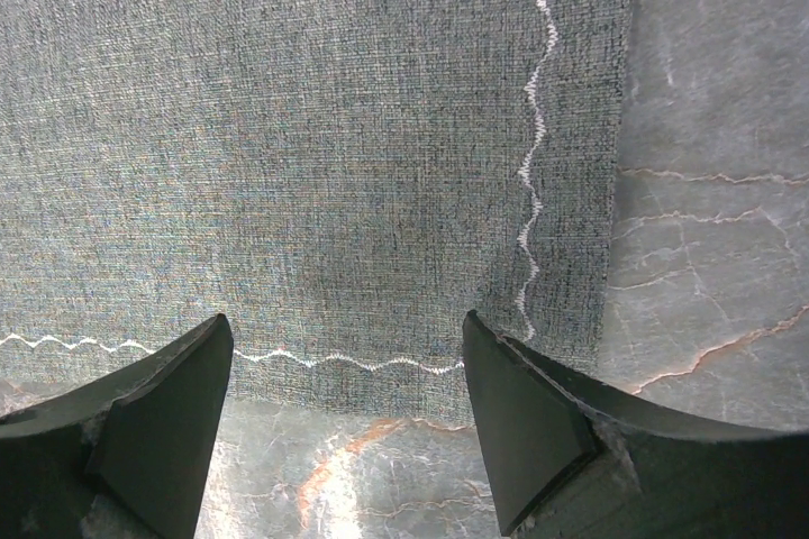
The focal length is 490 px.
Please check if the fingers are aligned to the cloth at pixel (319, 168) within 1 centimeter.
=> no
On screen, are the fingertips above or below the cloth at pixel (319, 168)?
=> below
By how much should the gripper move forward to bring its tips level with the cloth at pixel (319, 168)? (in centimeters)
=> 4.6 centimeters
